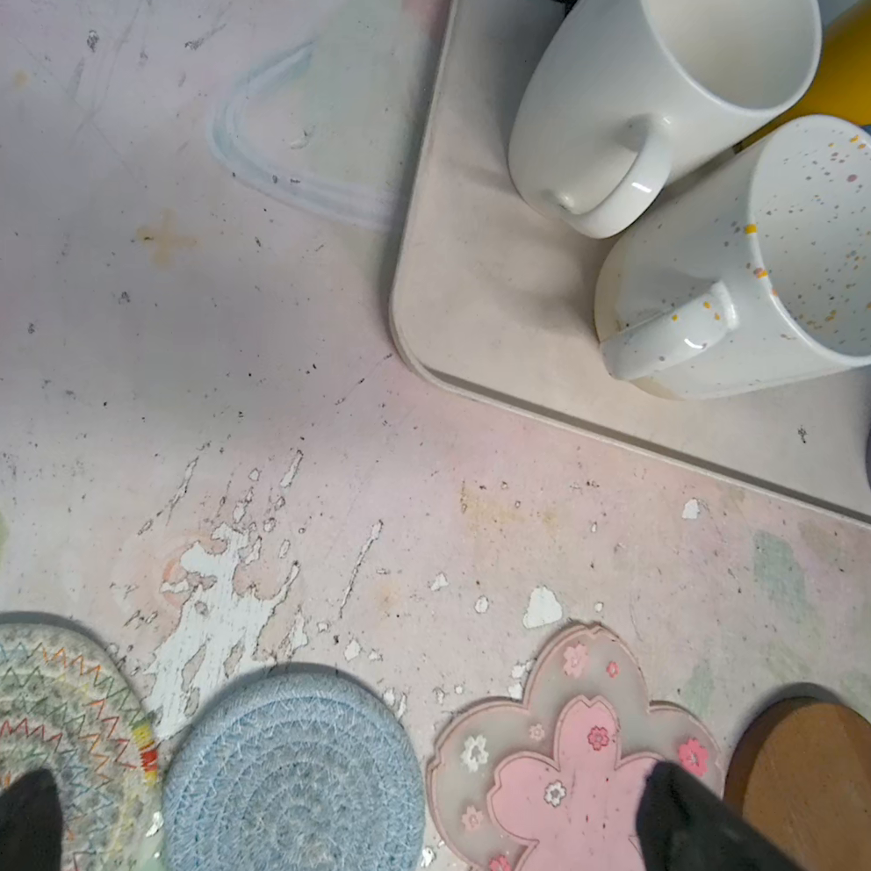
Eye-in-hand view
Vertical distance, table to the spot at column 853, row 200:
8.8 centimeters
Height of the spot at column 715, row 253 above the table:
8.8 centimeters
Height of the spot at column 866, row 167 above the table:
9.7 centimeters
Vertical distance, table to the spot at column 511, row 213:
0.0 centimeters
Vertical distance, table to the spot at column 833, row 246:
7.5 centimeters
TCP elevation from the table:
15.9 centimeters
